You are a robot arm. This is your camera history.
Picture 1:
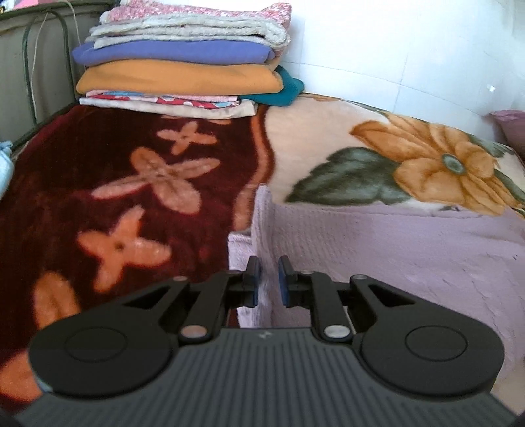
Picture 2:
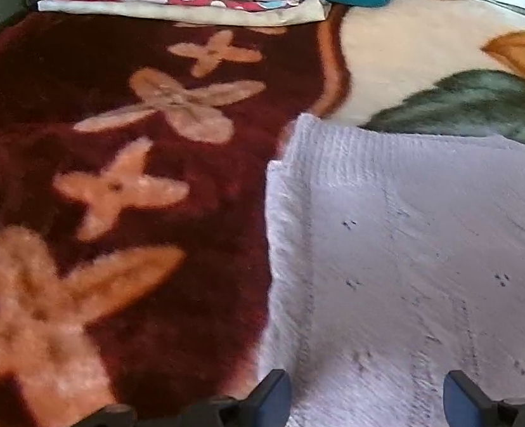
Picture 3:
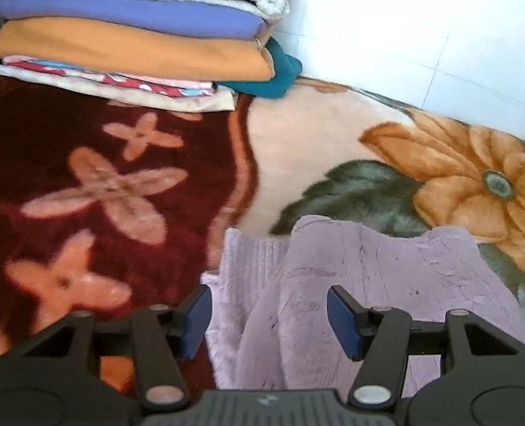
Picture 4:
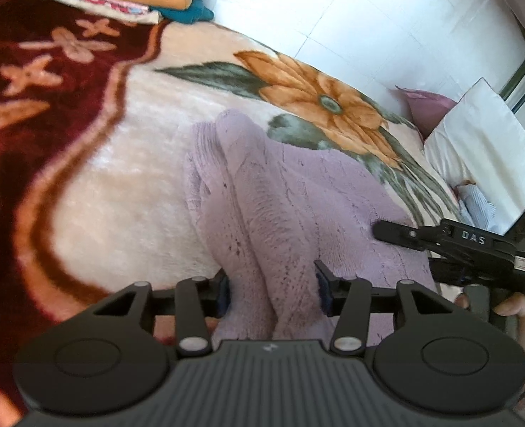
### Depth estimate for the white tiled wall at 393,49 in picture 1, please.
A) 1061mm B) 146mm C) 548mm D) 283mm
C

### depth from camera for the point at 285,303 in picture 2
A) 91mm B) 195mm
B

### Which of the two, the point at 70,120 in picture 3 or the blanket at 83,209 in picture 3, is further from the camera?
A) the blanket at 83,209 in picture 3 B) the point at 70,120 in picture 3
B

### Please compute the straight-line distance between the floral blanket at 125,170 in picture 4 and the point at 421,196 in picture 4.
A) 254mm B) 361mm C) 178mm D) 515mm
D

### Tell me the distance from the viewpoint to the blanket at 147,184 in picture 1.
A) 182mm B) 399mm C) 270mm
C

